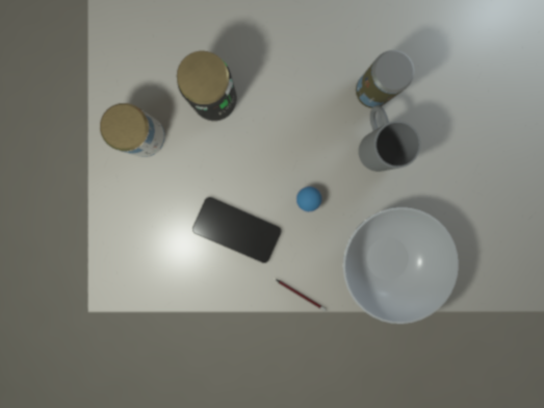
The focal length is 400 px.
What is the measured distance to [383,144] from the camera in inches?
28.66

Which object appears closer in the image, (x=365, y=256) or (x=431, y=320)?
(x=365, y=256)

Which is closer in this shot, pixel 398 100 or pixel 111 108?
pixel 111 108

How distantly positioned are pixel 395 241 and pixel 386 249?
0.072ft

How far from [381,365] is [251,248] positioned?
123.9cm

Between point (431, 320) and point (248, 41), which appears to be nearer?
point (248, 41)

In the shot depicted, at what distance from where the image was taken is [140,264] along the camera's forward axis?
0.73 m

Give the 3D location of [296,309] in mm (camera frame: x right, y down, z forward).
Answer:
(47, 195, 738)

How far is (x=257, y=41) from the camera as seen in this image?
723 mm

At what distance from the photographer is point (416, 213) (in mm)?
677

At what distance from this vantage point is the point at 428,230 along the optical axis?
0.70 metres

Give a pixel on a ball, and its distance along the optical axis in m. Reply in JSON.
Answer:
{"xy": [309, 199], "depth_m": 0.686}

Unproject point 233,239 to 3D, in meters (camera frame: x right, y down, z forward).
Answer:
(-0.069, 0.065, 0.724)

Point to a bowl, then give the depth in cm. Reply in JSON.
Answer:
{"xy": [400, 265], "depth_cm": 73.5}

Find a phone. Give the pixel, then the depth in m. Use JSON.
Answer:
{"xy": [236, 229], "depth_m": 0.723}

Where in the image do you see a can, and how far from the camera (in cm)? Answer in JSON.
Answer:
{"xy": [385, 78], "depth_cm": 60.7}

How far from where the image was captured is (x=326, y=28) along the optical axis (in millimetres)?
724

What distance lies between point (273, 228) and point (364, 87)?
0.29 m

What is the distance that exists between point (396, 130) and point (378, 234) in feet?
0.62

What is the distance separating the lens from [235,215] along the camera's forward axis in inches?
28.45

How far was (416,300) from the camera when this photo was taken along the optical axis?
70.5cm
